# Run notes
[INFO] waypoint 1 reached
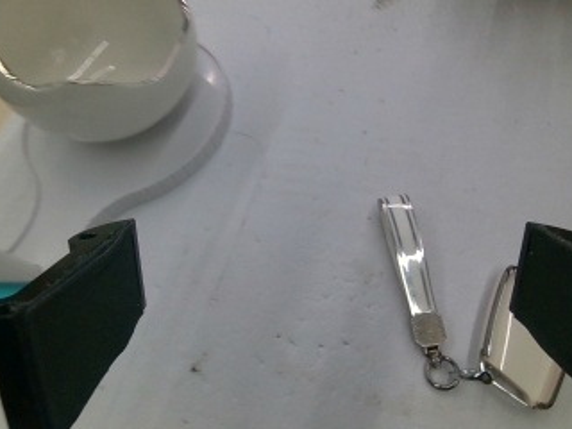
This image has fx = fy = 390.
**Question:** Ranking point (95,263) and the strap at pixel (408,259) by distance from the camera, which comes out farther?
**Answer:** The strap at pixel (408,259).

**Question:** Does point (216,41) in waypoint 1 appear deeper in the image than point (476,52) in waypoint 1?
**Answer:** yes

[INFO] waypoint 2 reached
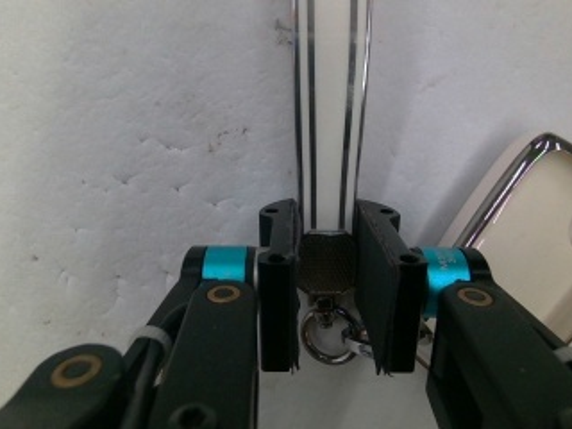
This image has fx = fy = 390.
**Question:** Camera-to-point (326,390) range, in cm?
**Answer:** About 11.2 centimeters from the camera.

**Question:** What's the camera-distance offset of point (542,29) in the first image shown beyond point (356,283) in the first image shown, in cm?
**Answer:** My estimate is 8.4 centimeters.

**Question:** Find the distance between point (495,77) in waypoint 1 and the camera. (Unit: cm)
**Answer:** 29.8 centimeters from the camera.

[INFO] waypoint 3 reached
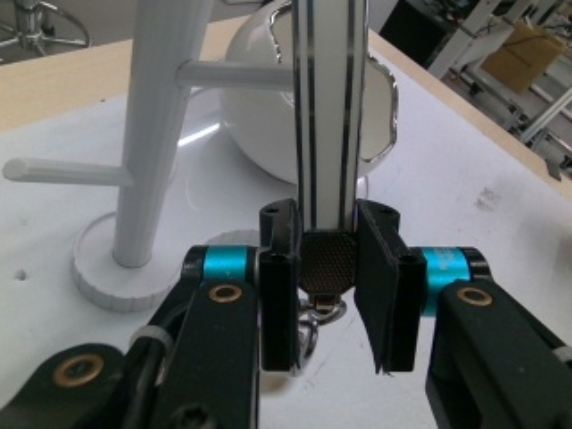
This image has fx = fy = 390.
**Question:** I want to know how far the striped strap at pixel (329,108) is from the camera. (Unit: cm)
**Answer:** 8.2 centimeters or so.

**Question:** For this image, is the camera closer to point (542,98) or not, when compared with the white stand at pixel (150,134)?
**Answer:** no

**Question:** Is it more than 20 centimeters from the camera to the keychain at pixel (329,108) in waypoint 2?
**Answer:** no

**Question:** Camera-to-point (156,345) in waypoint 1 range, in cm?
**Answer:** The depth is 22.9 centimeters.

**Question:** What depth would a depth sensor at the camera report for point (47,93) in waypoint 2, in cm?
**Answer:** Somewhere near 10.2 centimeters.

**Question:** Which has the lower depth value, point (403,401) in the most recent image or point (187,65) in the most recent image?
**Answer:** Point (187,65) in the most recent image is closest.

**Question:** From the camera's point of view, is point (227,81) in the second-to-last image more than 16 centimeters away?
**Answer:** no

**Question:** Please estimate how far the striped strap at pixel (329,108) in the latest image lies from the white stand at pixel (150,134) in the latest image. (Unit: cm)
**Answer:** Roughly 8.1 centimeters.

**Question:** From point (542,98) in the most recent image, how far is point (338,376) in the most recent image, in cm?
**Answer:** Roughly 367.4 centimeters.

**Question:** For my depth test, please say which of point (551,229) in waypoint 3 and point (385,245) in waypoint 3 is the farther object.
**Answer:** Point (551,229) in waypoint 3.

